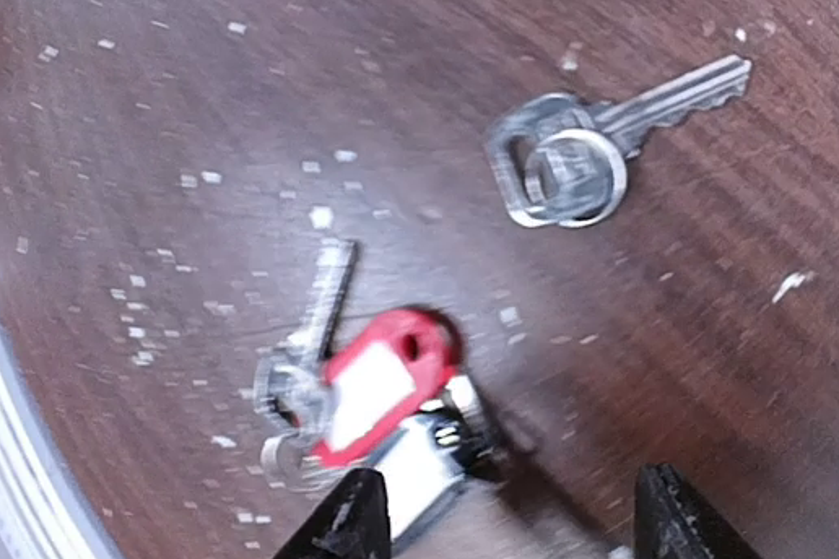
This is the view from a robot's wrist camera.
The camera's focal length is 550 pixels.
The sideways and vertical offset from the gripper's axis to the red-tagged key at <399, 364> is 2.4 cm to the left and 0.9 cm up.
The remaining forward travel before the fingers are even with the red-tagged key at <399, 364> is 2.7 cm.
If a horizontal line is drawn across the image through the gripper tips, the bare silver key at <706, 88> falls above it.
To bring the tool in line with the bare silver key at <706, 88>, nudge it right.
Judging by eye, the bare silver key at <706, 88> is 9.8 cm from the camera.
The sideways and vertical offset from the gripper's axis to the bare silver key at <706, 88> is 3.7 cm to the right and 6.7 cm up.
